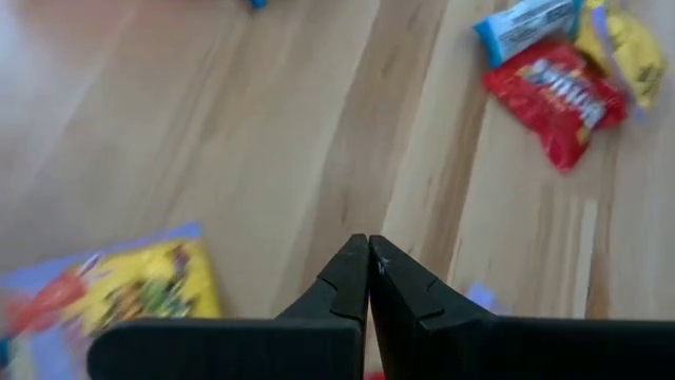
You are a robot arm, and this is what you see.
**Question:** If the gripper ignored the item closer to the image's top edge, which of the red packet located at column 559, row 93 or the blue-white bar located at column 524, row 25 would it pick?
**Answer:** The red packet.

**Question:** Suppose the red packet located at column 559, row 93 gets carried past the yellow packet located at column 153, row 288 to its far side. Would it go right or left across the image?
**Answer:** Left.

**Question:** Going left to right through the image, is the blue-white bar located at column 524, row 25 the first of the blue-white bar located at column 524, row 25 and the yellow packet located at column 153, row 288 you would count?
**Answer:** No.

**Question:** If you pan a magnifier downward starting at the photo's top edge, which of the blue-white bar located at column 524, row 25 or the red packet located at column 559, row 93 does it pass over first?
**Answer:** The blue-white bar.

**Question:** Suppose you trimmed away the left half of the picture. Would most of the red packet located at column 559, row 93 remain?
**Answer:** Yes.

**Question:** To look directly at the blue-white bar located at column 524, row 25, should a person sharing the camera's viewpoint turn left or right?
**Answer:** Right.

